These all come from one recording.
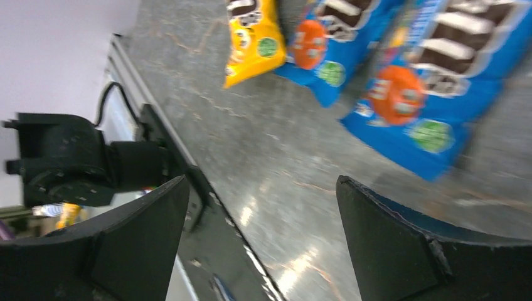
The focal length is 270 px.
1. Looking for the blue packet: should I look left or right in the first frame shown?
right
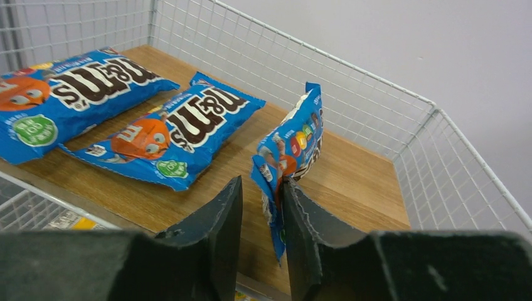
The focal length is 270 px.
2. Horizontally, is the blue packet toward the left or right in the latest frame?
left
